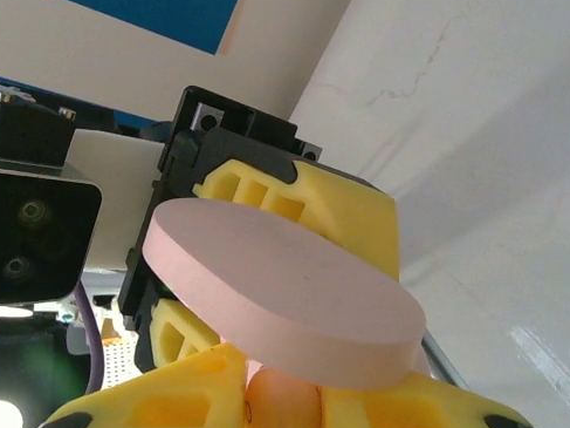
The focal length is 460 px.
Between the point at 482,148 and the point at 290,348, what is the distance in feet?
1.269

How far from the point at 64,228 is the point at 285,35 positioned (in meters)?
0.598

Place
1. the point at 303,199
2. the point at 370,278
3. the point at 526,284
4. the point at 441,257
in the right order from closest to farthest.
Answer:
the point at 370,278 → the point at 303,199 → the point at 526,284 → the point at 441,257

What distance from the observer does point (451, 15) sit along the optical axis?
18.08 inches

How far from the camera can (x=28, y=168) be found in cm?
12.9

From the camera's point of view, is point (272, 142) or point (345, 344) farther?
point (272, 142)

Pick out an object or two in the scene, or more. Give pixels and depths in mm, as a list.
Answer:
- lid [282, 298]: 72 mm

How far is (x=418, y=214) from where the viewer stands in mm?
454

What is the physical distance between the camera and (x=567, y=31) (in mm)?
357

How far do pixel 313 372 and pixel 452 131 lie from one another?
16.17 inches

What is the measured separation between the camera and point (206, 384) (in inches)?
2.85

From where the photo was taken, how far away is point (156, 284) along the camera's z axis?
0.154m

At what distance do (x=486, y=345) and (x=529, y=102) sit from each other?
7.87 inches

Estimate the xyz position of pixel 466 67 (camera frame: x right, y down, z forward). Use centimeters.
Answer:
(17.3, -13.9, 43.3)

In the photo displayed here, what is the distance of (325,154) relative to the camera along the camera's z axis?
60.3 centimetres

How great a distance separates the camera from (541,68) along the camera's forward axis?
0.370m

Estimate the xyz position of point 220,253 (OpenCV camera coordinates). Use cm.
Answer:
(-1.1, 0.7, 8.0)

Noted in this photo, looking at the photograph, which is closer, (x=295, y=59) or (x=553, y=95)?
(x=553, y=95)
